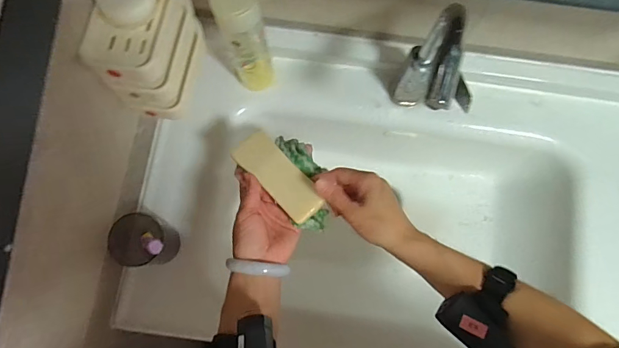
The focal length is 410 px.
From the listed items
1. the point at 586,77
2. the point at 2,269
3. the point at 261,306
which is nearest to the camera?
the point at 2,269

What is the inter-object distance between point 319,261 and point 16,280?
536mm

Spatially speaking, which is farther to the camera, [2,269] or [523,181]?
[523,181]

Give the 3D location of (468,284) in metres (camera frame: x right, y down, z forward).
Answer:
(0.160, 0.111, 0.399)

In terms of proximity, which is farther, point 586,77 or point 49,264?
point 586,77

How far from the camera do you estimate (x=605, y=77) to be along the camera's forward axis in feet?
2.151

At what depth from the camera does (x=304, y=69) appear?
69.4 cm

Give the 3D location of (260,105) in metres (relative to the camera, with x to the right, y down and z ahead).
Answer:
(-0.081, -0.115, 0.695)

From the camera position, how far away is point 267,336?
378 mm

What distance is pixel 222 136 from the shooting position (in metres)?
0.691

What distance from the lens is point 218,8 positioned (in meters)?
0.513

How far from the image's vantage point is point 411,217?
82.6cm

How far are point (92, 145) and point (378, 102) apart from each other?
1.404ft

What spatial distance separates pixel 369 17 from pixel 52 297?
21.88 inches

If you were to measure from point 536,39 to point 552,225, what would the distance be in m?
0.308

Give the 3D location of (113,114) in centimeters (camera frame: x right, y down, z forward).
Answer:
(-25.7, -7.8, 55.1)

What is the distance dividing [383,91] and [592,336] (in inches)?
18.09

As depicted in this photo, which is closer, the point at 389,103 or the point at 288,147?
the point at 288,147

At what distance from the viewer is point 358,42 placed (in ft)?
2.205

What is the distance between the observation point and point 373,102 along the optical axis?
2.256 feet

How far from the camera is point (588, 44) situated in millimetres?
605

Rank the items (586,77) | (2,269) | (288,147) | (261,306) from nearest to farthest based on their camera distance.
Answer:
1. (2,269)
2. (261,306)
3. (288,147)
4. (586,77)

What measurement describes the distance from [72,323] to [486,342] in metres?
0.477
